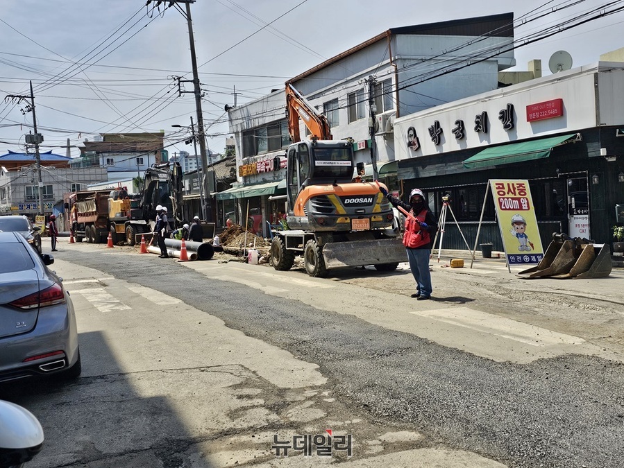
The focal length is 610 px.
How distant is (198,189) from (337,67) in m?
19.4

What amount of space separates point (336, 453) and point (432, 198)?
768 inches

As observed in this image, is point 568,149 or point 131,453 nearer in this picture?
point 131,453

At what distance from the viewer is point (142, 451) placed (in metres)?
4.37

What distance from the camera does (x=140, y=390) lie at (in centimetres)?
585

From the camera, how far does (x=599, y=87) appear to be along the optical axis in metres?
15.7

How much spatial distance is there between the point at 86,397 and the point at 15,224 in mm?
15405

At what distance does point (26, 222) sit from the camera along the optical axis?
765 inches

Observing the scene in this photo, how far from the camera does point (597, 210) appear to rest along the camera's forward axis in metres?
16.3

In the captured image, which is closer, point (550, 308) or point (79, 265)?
point (550, 308)

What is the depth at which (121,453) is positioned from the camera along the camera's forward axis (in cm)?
435

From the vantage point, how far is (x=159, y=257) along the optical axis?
23.1 m

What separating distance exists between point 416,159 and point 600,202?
8197 millimetres

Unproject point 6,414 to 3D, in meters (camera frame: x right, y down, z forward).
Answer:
(-1.33, 0.79, 2.68)

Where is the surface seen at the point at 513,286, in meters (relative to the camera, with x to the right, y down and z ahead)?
(4.00, 1.03, 12.22)

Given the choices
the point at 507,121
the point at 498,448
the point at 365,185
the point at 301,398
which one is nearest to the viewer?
the point at 498,448

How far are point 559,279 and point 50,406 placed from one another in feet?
35.6

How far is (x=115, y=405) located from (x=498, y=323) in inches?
206

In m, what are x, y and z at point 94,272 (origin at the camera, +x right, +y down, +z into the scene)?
(-6.25, 1.12, 17.64)

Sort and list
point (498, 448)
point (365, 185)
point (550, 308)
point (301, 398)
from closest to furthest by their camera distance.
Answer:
point (498, 448)
point (301, 398)
point (550, 308)
point (365, 185)

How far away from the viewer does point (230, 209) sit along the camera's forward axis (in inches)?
1596

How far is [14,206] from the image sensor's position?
73.0m

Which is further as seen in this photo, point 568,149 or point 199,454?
point 568,149
